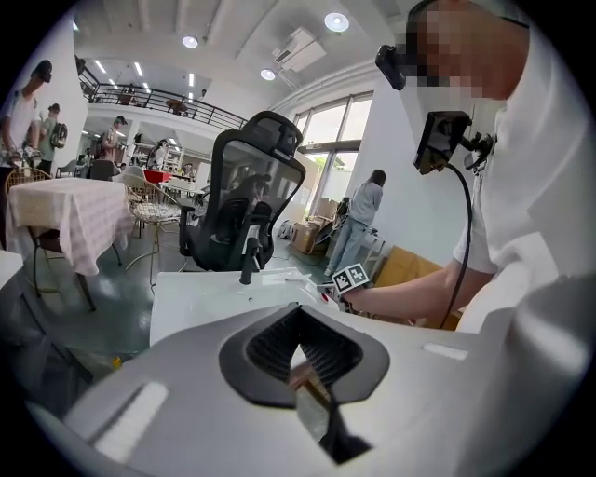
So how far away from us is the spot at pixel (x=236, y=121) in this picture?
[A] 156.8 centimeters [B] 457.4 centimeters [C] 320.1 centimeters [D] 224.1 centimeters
B

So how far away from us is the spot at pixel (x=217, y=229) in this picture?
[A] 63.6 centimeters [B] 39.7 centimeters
A

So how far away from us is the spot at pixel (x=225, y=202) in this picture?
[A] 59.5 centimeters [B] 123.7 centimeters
A

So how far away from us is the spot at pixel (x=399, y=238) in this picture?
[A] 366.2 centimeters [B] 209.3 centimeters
B

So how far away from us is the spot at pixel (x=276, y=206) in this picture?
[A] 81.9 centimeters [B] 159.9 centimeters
A

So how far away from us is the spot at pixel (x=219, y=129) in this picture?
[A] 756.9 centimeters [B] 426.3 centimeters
B

